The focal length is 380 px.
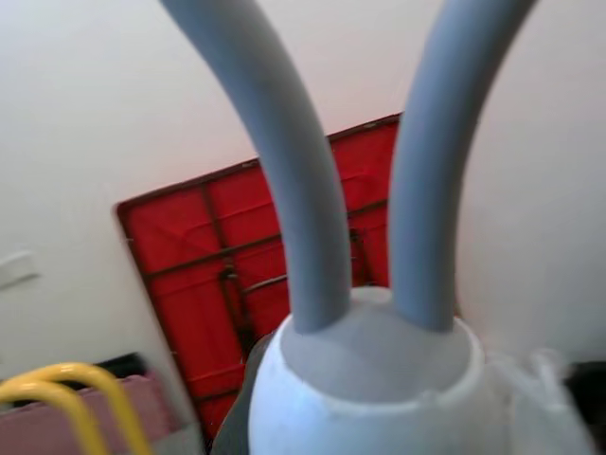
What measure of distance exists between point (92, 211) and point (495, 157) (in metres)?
1.191

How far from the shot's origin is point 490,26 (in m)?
0.043

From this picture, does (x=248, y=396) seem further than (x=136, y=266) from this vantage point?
No

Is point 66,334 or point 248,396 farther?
point 66,334

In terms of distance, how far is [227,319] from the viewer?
1129 mm

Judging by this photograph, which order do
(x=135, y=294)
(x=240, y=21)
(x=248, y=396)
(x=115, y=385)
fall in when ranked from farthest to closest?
(x=135, y=294) > (x=115, y=385) > (x=248, y=396) > (x=240, y=21)

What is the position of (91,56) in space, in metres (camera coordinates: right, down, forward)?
(-0.591, -0.459, 1.048)

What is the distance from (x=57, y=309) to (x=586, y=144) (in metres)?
1.653

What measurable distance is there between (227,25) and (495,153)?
1207mm

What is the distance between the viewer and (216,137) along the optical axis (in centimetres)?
108.4

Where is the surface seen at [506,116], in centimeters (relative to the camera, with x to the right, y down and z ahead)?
(56.8, -30.2, 108.0)

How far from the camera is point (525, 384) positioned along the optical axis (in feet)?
3.486

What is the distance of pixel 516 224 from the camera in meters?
1.139

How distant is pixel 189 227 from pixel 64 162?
41.4cm

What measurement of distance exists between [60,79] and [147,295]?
651mm

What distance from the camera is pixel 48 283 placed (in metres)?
1.162

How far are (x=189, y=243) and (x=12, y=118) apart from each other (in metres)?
0.612

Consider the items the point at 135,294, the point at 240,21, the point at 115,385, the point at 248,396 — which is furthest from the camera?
the point at 135,294

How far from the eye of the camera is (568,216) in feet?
3.732

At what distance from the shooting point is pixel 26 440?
111.4 centimetres

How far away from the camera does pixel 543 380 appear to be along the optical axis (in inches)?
40.97

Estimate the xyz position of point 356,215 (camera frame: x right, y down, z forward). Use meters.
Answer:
(0.144, -0.021, 1.081)
